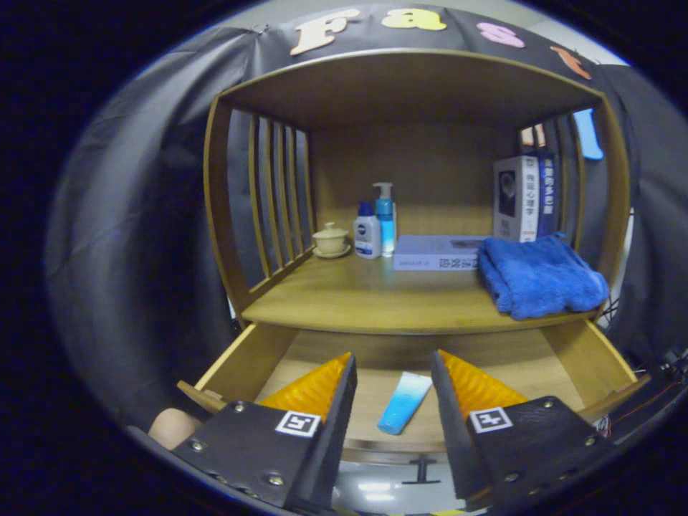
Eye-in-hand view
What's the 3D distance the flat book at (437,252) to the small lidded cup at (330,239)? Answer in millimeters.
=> about 225 mm
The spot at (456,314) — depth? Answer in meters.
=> about 0.258 m
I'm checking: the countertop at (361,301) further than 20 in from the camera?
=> no
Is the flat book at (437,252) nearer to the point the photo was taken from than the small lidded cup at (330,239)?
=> yes
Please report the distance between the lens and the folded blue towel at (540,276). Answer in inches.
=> about 8.2 in
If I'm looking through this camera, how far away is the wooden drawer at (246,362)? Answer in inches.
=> about 11.2 in
